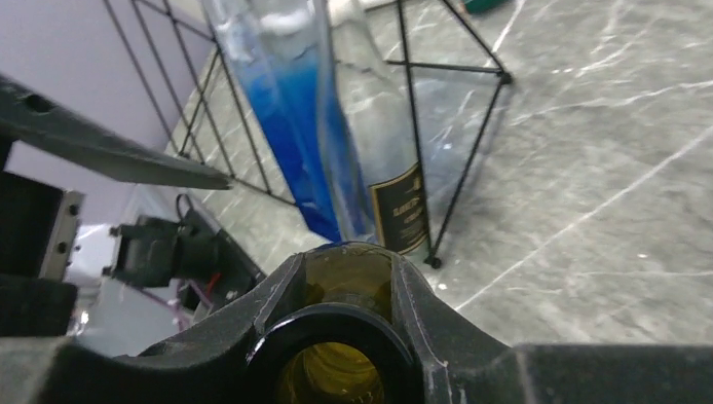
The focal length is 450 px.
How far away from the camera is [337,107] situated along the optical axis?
346mm

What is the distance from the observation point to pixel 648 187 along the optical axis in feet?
1.127

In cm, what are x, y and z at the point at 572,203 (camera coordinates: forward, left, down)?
(37.5, -18.5, 0.1)

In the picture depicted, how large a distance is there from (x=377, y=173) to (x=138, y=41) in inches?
22.13

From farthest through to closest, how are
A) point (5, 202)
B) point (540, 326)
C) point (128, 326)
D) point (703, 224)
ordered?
point (128, 326) > point (540, 326) > point (703, 224) > point (5, 202)

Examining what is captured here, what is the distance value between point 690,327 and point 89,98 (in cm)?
80.4

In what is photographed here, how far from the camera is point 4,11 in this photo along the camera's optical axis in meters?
0.589

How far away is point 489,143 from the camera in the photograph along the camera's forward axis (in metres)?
0.433

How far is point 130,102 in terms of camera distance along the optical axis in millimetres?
745

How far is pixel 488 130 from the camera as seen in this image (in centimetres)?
43.7

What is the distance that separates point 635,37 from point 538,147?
0.118m

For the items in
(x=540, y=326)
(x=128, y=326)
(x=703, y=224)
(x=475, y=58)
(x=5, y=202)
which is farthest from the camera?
(x=128, y=326)

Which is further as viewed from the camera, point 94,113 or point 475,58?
point 94,113

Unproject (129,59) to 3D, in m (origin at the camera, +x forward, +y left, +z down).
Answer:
(0.715, 0.360, -0.227)

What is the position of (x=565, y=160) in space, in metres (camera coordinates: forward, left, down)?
(0.386, -0.183, -0.036)

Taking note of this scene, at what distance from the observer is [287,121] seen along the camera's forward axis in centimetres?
39.2

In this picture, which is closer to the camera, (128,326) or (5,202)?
(5,202)

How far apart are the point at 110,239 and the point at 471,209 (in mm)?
417

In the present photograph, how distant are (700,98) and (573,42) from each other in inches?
4.51

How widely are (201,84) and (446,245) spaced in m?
0.548

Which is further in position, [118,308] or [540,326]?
[118,308]

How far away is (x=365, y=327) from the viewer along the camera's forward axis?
85mm

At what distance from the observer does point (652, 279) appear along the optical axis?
0.330 metres
